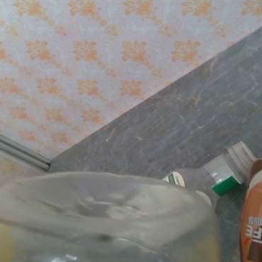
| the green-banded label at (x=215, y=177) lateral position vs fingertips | Right by 8.5 cm. |
